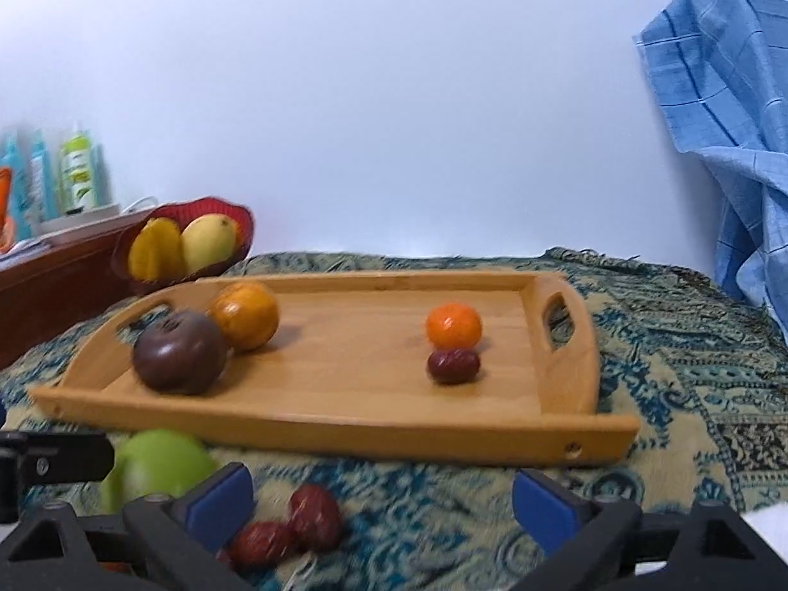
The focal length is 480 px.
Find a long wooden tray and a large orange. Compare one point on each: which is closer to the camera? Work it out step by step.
Long wooden tray: at (341, 382), depth ≈ 29.2 cm
Large orange: at (246, 310), depth ≈ 32.2 cm
Comparison: 29.2 < 32.2
Closer: long wooden tray
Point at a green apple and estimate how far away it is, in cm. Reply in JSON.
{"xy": [210, 238], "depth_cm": 57.5}
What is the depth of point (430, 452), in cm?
21.9
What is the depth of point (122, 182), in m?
0.840
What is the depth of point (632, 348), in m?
0.317
